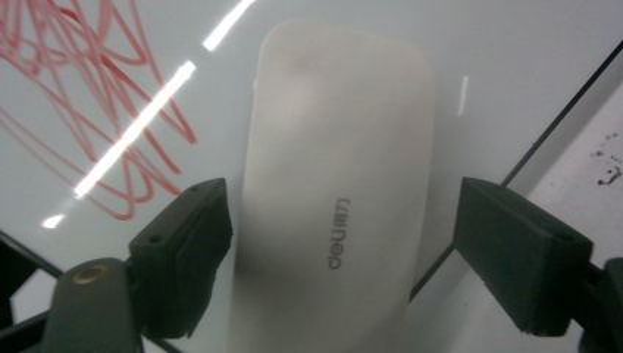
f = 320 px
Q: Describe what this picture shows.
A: A pale, rounded rectangular eraser with a deli logo sits between two dark gripper fingers on a shiny white surface with red scribbles at the upper left.
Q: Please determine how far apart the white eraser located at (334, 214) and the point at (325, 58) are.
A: 4.1 cm
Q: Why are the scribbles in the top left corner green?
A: They aren't green; they're red.
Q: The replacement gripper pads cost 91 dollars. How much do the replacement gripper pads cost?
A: The replacement gripper pads cost 91 dollars.
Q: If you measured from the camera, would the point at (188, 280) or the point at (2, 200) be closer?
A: The point at (188, 280)
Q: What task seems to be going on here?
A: The gripper seems to be about to grasp an eraser to wipe marks off a white surface.
